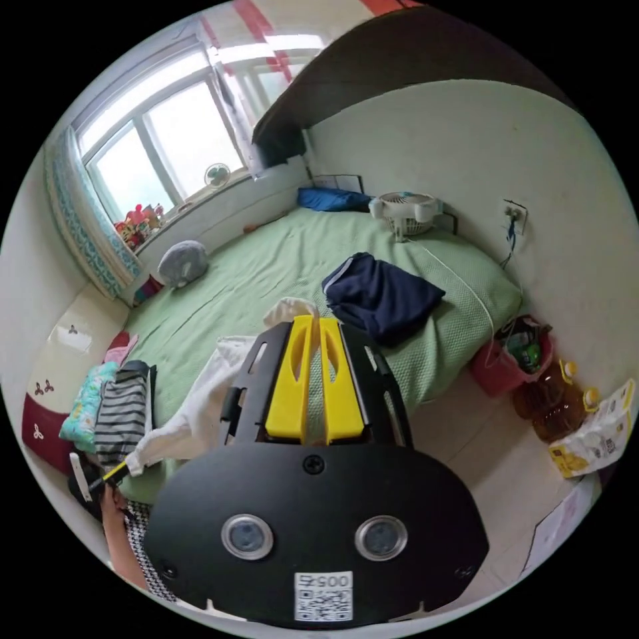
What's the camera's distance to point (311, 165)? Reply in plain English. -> The depth of point (311, 165) is 129.6cm.
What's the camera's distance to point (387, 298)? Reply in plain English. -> The depth of point (387, 298) is 44.4cm.
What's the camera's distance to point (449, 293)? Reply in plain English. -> The depth of point (449, 293) is 41.9cm.
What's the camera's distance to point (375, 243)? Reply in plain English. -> The depth of point (375, 243) is 64.7cm.
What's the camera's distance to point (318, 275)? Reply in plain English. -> The depth of point (318, 275) is 64.2cm.
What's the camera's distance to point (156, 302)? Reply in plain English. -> The depth of point (156, 302) is 118.9cm.
